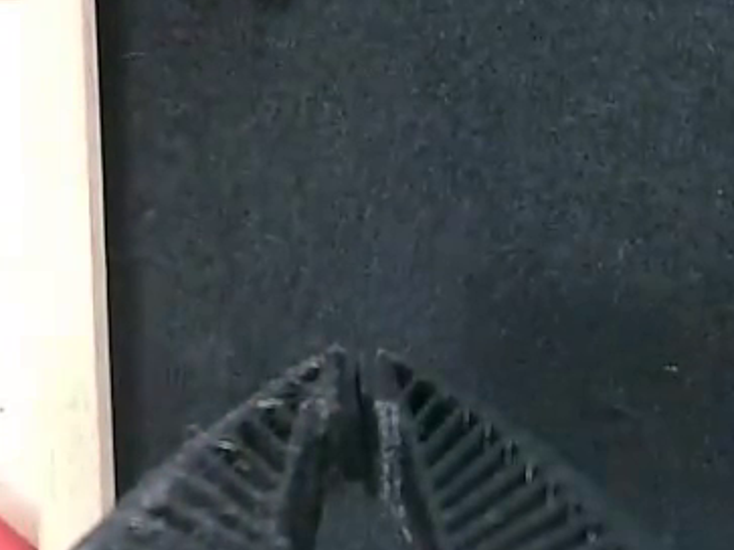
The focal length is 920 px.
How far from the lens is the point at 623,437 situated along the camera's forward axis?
16.7cm

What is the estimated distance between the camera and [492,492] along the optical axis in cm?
10.4

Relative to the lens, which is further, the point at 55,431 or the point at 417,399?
the point at 55,431

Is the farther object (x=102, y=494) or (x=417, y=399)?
(x=102, y=494)

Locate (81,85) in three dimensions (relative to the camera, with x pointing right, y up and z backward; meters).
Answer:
(-0.050, 0.034, -0.167)

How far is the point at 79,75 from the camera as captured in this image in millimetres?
167

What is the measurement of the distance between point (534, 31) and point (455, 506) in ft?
0.34

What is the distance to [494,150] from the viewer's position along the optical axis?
17.1 centimetres

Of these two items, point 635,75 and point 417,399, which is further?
point 635,75

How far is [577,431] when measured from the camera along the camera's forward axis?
167mm

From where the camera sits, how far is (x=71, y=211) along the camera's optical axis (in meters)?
0.17

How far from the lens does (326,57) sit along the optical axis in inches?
6.77

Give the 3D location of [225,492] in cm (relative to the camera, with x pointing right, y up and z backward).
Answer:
(-1.6, -2.4, -10.4)

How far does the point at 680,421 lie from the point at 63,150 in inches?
4.80

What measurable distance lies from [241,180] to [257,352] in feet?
0.10

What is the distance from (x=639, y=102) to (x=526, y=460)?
92 mm

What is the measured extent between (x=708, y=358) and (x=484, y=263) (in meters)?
0.05

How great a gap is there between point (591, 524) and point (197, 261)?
0.308 ft

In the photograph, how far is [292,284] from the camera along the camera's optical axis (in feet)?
0.55

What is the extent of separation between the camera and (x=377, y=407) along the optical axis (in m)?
0.12

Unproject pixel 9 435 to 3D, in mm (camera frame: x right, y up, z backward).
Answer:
(-61, -27, -164)
